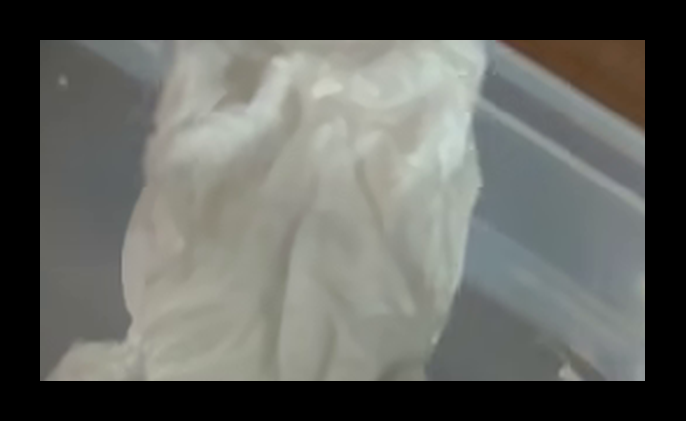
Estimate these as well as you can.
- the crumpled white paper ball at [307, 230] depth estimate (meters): 0.08
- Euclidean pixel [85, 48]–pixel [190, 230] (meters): 0.20
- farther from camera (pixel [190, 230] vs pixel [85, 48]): pixel [85, 48]
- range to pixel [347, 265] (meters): 0.08
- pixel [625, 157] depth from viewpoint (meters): 0.19
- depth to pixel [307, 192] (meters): 0.09
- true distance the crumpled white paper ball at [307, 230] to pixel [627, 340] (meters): 0.22
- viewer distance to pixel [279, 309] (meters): 0.08
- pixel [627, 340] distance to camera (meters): 0.27
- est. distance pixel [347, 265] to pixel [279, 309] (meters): 0.01
